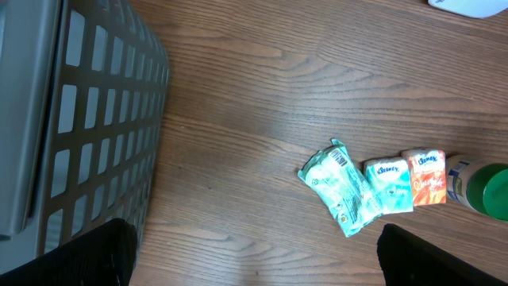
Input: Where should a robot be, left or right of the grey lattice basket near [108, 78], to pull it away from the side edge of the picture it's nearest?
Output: Right.
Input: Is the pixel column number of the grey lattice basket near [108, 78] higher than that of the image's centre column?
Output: No.
